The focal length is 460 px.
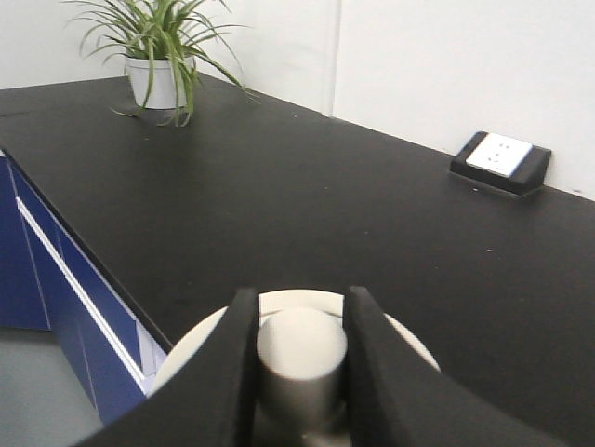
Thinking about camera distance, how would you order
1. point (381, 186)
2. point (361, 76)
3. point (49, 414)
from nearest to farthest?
point (381, 186), point (361, 76), point (49, 414)

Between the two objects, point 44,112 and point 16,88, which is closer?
point 44,112

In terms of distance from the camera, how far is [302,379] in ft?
0.335

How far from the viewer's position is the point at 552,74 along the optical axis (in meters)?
0.818

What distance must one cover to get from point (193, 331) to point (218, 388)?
0.077 m

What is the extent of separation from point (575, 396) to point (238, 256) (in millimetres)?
411

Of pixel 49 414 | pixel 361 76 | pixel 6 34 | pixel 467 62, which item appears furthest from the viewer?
pixel 6 34

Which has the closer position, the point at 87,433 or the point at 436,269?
the point at 436,269

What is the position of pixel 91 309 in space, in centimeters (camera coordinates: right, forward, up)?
(-40.7, 91.7, -20.1)

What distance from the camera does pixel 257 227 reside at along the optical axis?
0.705 metres

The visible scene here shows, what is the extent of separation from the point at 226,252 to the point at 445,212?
14.61 inches

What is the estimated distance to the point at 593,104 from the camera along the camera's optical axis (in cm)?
78.2

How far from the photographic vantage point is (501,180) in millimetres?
846

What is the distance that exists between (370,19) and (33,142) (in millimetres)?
812

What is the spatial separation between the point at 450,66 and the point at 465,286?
1.825ft

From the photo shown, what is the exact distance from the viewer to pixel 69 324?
1.159 m

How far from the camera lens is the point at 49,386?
4.343ft

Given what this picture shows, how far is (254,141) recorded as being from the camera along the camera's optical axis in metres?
1.062

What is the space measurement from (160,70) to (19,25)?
1.812 feet

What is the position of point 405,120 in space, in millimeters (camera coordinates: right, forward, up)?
(257, 1086, 207)

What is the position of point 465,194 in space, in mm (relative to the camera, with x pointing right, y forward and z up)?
(304, 833, 25)

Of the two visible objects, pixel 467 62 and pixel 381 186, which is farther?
pixel 467 62

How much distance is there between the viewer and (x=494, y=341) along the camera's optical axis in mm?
498
